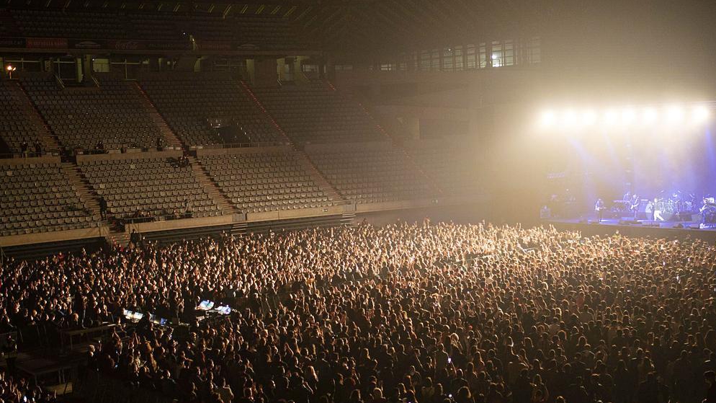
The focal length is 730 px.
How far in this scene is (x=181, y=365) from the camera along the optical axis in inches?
539

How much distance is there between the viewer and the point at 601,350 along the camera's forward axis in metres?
11.8

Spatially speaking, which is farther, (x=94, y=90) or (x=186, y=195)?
(x=94, y=90)

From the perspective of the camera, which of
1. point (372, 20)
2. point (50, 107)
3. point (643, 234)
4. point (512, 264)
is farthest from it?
point (372, 20)

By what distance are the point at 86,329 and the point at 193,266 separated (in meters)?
4.96

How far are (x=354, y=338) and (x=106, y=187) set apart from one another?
807 inches

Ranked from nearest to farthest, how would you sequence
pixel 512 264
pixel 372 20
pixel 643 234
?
pixel 512 264 < pixel 643 234 < pixel 372 20

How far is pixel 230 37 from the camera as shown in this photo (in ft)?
136

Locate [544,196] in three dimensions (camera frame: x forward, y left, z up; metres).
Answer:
(35.61, -9.23, 0.25)

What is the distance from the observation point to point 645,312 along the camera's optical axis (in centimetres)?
1452

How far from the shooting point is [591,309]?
15.3 metres

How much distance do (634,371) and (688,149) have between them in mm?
23009

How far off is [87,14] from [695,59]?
30.2 metres

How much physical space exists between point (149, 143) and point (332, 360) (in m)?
24.7

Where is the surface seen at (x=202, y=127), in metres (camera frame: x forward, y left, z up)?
(37.05, 7.82, 3.71)

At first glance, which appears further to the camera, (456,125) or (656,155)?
(456,125)

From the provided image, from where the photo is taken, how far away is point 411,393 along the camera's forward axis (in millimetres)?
10792

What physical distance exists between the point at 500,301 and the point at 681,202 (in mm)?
18225

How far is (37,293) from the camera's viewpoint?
19377 mm

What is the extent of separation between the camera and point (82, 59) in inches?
1514

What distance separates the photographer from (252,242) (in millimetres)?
26164

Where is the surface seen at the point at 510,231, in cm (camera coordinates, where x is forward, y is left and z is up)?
(2771, -584, -116)

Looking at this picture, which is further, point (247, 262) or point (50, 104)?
point (50, 104)
